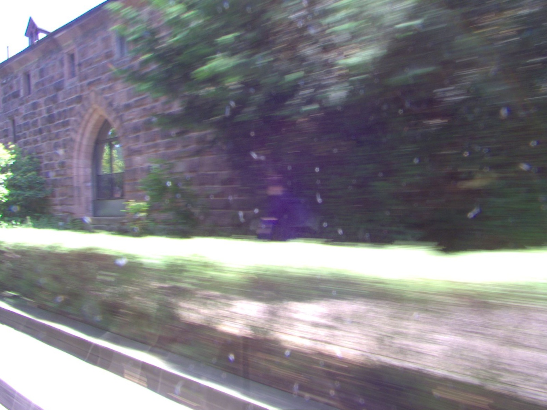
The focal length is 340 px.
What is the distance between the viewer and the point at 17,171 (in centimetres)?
1607

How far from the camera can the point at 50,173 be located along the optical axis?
658 inches

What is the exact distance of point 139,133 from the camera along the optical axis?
12848mm

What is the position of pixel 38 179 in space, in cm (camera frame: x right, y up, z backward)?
(-1151, 121, -1712)

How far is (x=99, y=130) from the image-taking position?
1536 cm

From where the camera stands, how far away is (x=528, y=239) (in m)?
4.35

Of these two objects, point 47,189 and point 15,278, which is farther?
point 47,189

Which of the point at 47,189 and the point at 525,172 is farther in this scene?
the point at 47,189

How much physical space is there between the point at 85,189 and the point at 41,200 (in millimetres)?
2927

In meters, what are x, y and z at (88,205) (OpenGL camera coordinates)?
(-8.36, -0.02, -15.70)

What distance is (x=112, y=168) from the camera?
48.9 feet

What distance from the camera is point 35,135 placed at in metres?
17.6

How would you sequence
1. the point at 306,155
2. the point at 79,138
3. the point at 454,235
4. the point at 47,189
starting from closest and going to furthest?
the point at 306,155 → the point at 454,235 → the point at 79,138 → the point at 47,189

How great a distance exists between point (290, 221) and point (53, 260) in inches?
118

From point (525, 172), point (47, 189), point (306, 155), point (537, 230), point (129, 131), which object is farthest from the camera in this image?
point (47, 189)

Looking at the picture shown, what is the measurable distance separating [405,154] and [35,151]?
18.8 meters

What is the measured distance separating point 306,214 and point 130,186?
10044 millimetres

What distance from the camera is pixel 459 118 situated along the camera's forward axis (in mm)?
4960

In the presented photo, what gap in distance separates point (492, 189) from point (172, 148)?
32.3 feet

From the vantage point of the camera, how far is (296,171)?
635 cm

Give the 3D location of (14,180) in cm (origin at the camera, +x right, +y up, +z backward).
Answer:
(-1191, 107, -1615)

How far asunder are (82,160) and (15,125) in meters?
7.09

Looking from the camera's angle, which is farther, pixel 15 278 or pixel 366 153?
pixel 366 153
